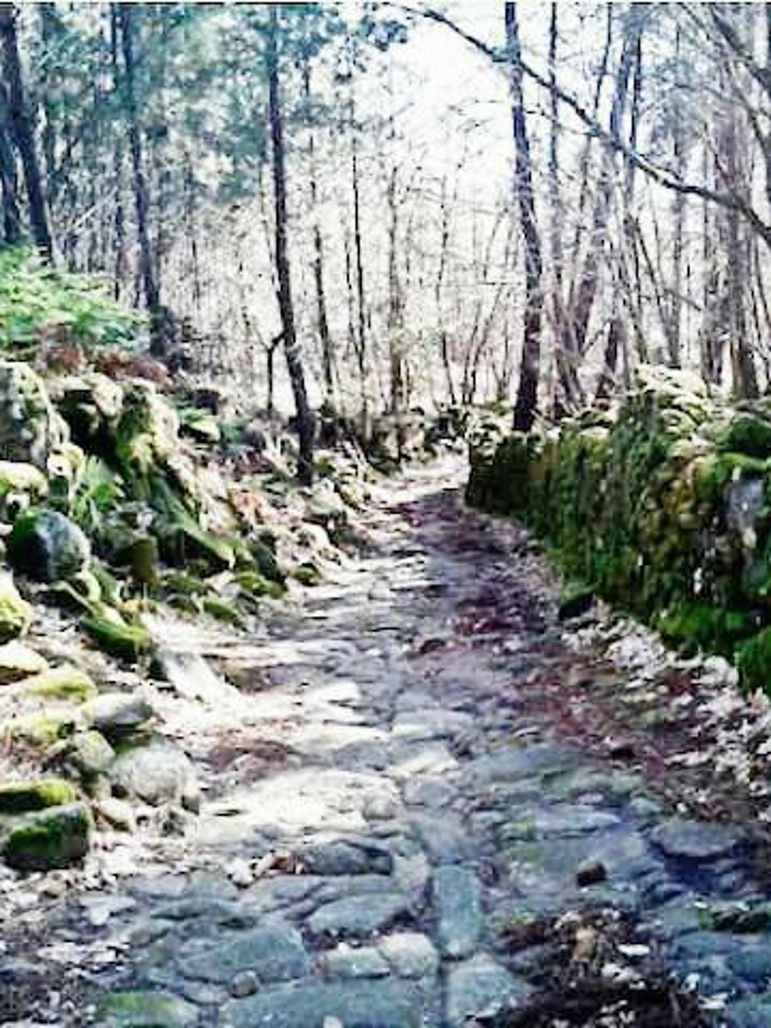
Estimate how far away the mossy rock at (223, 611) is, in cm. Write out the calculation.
Edges: (202, 599), (244, 624)
Actual span: about 39.9 cm
Apparent span = sqrt((244 - 202)^2 + (624 - 599)^2) = 49 px
Focal length: about 1170 px
Distance from the camera = focal length * actual span / apparent span = 1170 * 39.9 / 49 = 952.7 cm
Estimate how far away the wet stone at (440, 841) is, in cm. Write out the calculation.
Edges: (415, 838), (469, 838)
Actual span: about 22.9 cm
Apparent span = 469 - 415 = 54 px
Distance from the camera = focal length * actual span / apparent span = 1170 * 22.9 / 54 = 496.2 cm
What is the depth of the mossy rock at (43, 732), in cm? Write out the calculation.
Edges: (11, 735), (75, 727)
Actual span: about 27.4 cm
Apparent span = sqrt((75 - 11)^2 + (735 - 727)^2) = 64 px
Distance from the camera = focal length * actual span / apparent span = 1170 * 27.4 / 64 = 500.9 cm
